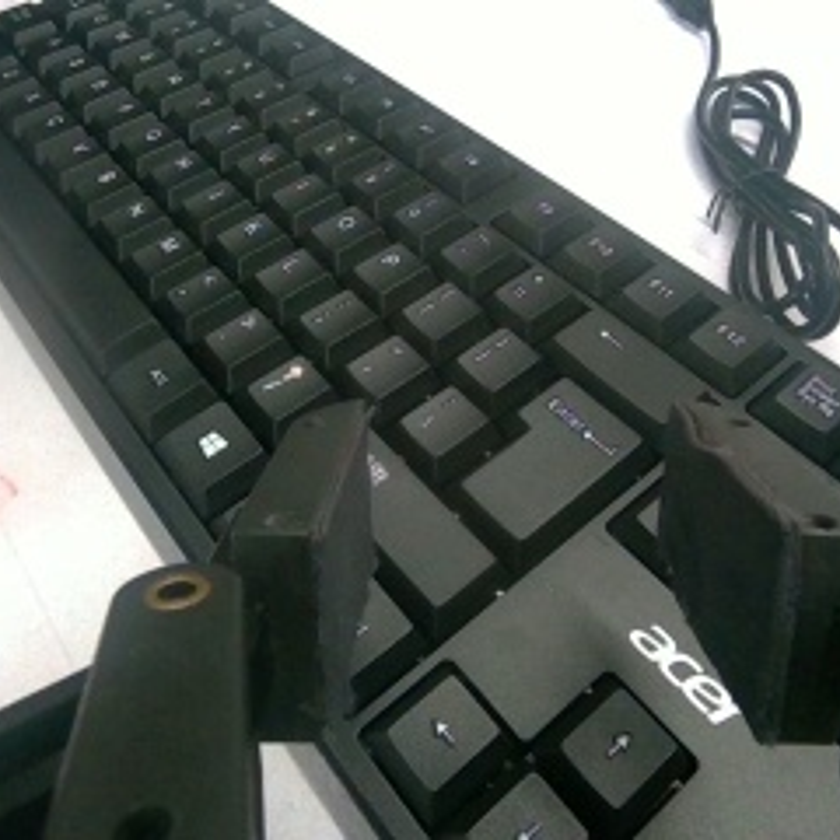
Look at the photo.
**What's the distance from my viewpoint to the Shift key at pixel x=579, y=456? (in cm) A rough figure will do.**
Around 14 centimeters.

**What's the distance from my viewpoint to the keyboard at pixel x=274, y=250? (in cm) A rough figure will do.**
Around 18 centimeters.

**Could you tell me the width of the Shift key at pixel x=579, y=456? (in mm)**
Around 20 millimeters.

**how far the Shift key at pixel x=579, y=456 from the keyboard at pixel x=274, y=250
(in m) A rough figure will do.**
Around 0.09 meters.

